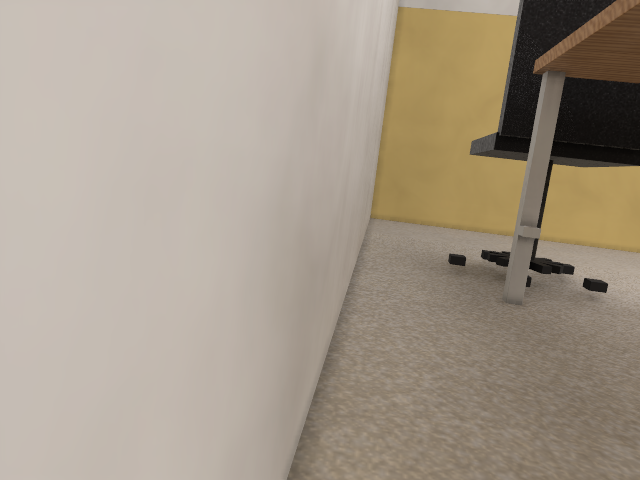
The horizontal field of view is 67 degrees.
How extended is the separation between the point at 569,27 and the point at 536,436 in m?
1.36

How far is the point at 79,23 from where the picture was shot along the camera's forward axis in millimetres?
95

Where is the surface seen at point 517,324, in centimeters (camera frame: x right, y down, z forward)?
(53.3, 22.8, 129.3)

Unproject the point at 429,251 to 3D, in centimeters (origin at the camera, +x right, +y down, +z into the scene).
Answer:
(54.5, 5.7, 238.7)

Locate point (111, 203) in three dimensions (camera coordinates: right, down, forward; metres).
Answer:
(-0.050, -0.009, 0.115)

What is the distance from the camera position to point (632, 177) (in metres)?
3.43

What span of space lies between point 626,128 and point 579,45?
574 mm

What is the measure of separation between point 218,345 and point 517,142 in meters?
1.62

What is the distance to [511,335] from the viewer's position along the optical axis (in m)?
1.19

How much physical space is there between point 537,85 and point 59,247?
174.0cm

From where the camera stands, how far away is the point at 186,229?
0.532 feet

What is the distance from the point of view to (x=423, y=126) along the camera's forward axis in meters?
3.57

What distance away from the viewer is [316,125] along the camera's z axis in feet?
1.36

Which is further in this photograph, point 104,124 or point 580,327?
point 580,327

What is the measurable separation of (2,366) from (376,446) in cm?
62.4

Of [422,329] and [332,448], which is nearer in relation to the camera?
[332,448]

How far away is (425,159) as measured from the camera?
3598 mm

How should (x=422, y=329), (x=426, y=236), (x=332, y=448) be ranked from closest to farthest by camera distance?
1. (x=332, y=448)
2. (x=422, y=329)
3. (x=426, y=236)

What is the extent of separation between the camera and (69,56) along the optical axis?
0.09 meters

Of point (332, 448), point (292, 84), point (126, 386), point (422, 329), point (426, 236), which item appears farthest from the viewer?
point (426, 236)

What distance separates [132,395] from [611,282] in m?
2.39

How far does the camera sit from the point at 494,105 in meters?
3.48

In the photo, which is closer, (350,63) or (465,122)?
(350,63)
